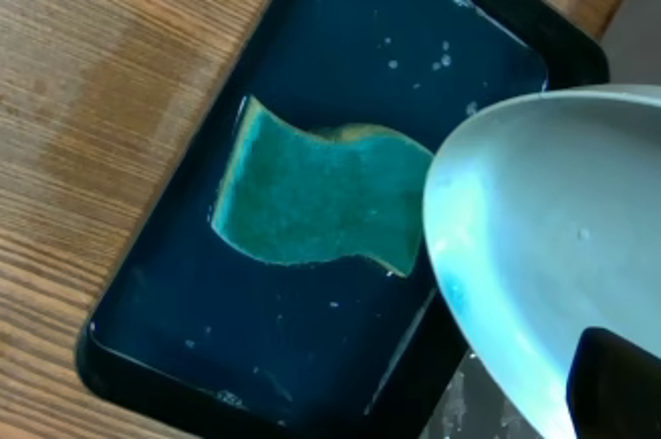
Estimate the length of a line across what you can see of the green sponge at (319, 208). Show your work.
True size ≈ 6.6 cm
Edges: (308, 263), (337, 129)
Size in pixels = sqrt((337 - 308)^2 + (263 - 129)^2) = 137 px
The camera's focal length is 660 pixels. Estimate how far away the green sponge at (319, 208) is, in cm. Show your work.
Depth = focal length * true size / size in pixels = 660 * 6.6 / 137 = 31.8 cm
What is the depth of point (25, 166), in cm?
30.9
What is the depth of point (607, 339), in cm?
8.7
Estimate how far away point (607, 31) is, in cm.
38.3
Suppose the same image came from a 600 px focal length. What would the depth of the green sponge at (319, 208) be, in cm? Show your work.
Depth = focal length * true size / size in pixels = 600 * 6.6 / 137 = 28.9 cm
